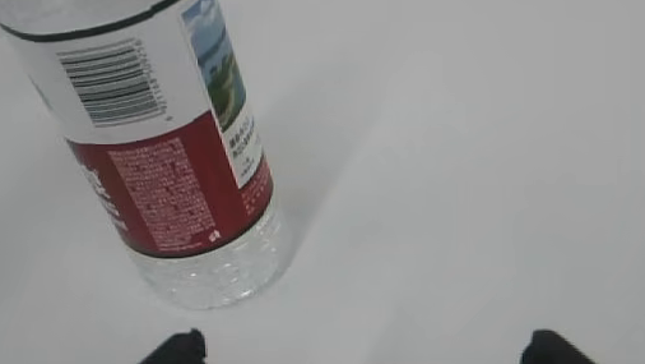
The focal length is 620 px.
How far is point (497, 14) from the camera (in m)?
0.394
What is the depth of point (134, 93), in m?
0.179
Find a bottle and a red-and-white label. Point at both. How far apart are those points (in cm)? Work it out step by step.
Bottle: pixel (112, 23), depth ≈ 16.6 cm
Red-and-white label: pixel (147, 98), depth ≈ 18.1 cm
Offset in the image plane ≈ 1.7 cm
Depth offset = 18.1 - 16.6 = 1.5 cm
Straight-line distance = √(offset in the image plane² + depth offset²) = √(1.7² + 1.5²) = 2.3 cm
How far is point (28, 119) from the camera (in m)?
0.378
